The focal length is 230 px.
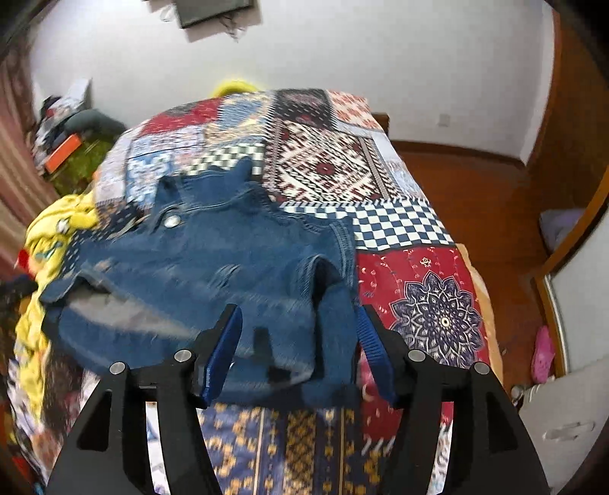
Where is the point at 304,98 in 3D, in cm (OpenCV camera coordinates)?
(1.8, -38.0, 49.3)

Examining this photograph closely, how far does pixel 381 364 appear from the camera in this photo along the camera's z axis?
7.7cm

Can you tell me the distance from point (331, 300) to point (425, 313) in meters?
0.10

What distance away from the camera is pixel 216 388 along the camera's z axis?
6.9 centimetres

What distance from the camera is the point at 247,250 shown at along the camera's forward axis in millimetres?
252

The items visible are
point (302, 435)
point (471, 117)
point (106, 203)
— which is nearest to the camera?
point (302, 435)

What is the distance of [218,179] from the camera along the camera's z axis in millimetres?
318

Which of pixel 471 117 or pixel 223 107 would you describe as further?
pixel 471 117

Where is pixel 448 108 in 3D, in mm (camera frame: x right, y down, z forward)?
(936, -884, 1023)

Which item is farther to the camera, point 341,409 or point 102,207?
point 102,207

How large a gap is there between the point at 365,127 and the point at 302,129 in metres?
0.17

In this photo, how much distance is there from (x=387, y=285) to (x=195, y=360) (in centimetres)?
21.5

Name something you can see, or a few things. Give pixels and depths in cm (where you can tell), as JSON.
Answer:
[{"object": "patchwork bed", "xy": [411, 229], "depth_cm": 28.8}, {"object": "denim jacket", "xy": [213, 266]}]

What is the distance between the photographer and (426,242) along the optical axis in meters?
0.27

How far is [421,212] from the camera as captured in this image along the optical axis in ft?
1.01

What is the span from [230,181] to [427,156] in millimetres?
1421

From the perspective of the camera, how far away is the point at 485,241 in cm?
84.8

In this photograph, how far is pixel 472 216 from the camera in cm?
94.2
